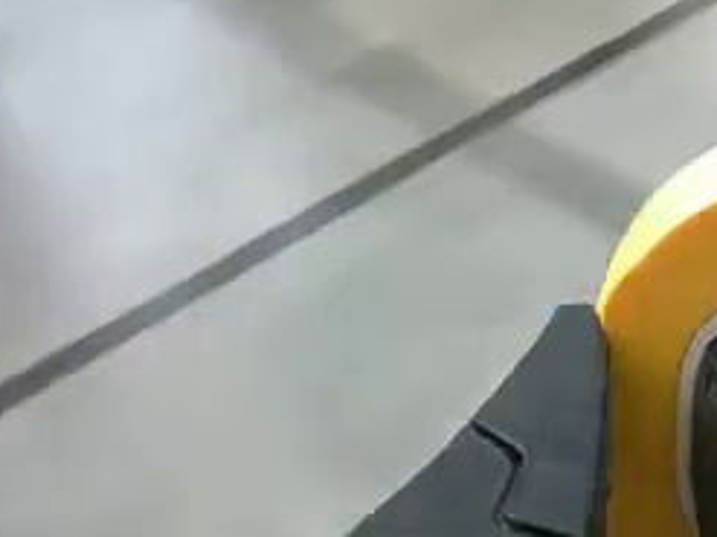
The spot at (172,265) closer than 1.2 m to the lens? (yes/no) No
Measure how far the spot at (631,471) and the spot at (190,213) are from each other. 2.09 m
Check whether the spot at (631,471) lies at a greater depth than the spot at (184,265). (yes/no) No
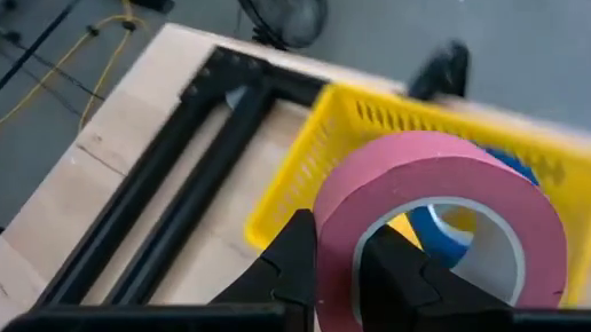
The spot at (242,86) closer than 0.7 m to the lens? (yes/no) Yes
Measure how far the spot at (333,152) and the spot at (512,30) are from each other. 1.31 m
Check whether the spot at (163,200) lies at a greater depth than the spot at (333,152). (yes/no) Yes
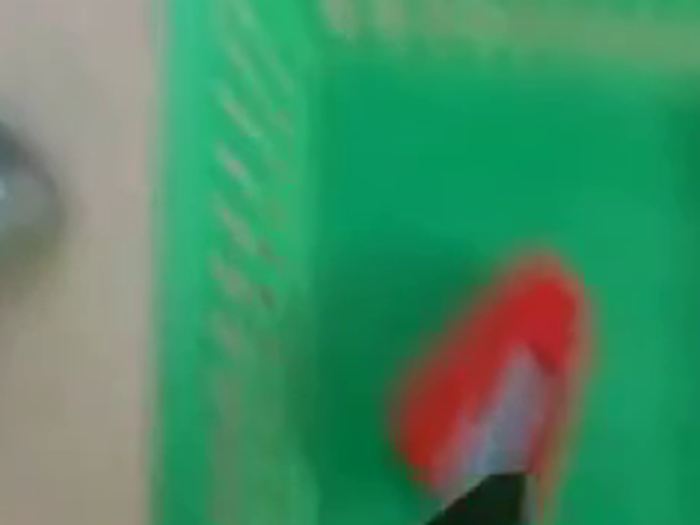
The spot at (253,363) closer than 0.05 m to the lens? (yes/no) No
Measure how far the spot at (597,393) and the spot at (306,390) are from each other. 0.05 m
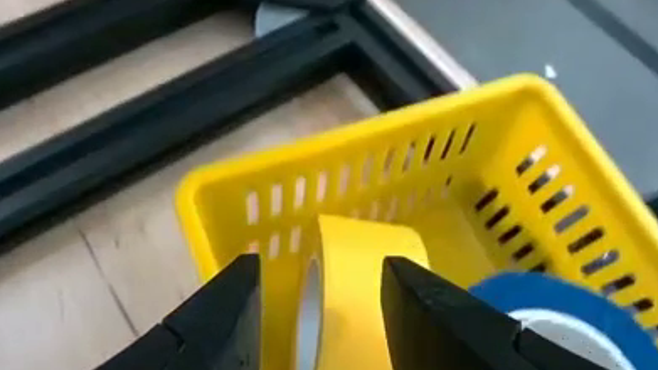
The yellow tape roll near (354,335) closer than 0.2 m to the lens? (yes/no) Yes
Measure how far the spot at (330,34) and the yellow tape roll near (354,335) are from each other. 0.13 m
